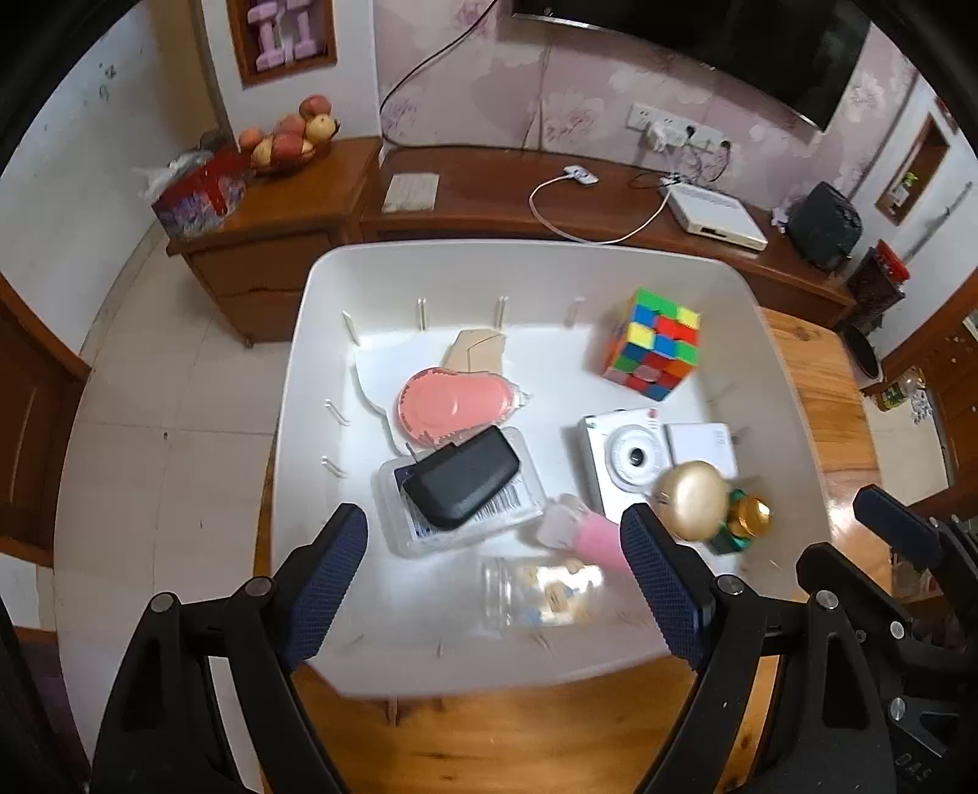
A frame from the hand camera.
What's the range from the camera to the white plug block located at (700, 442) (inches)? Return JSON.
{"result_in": 9.3}

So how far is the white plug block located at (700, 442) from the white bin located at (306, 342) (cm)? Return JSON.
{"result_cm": 26.3}

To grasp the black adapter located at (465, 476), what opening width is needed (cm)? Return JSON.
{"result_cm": 3.7}

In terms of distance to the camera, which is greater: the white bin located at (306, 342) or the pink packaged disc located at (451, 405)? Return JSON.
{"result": "pink packaged disc"}

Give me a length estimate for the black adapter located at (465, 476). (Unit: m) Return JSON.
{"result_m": 0.058}

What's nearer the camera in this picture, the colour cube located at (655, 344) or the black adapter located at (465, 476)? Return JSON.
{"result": "black adapter"}

